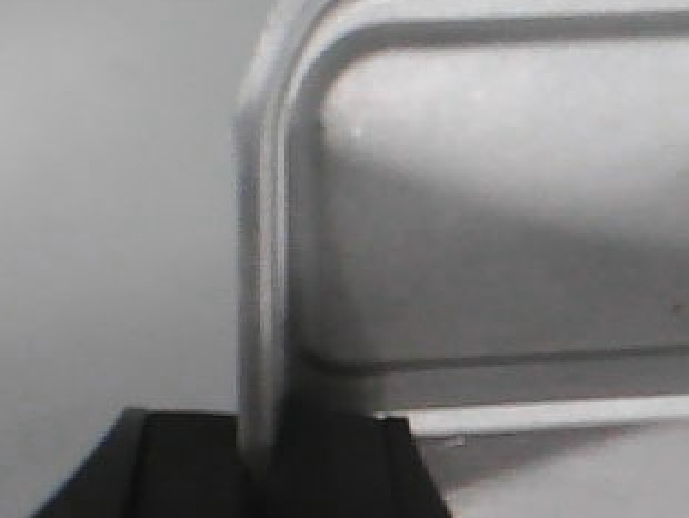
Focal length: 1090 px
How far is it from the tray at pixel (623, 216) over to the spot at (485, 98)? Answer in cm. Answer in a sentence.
The real-world distance between the tray at pixel (623, 216) and the spot at (485, 98) is approximately 2.6 cm.
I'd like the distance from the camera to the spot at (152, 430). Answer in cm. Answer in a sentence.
Measured from the camera, the spot at (152, 430) is 11.4 cm away.
